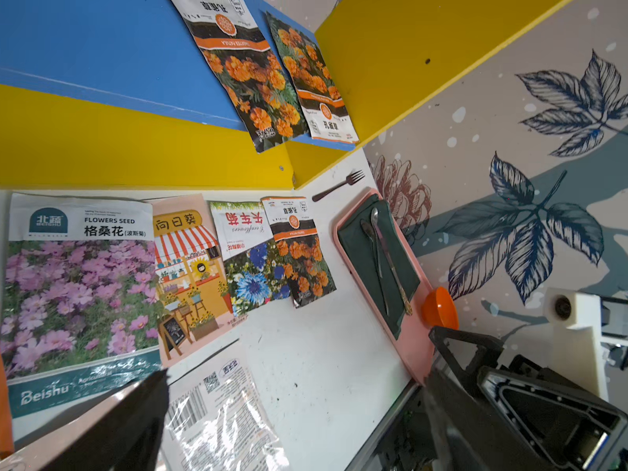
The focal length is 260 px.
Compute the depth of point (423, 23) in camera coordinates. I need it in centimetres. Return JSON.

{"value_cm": 33.1}

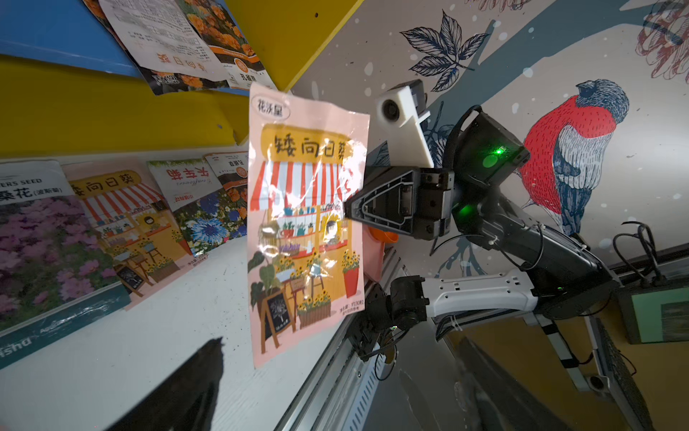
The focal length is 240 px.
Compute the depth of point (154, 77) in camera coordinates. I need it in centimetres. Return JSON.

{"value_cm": 25.1}

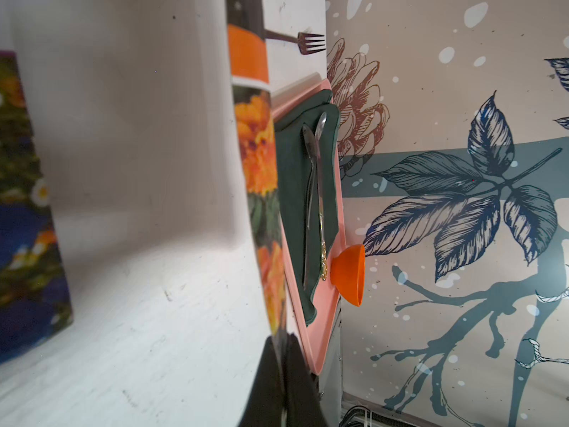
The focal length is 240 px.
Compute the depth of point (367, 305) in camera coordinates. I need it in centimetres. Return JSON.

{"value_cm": 57.6}

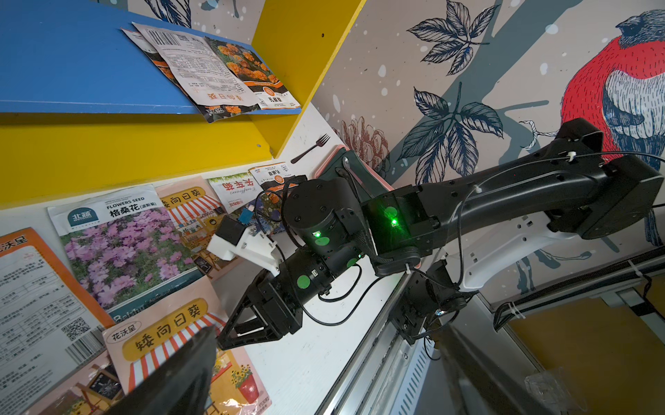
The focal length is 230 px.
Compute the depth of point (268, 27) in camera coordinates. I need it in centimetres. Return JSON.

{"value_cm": 49.3}

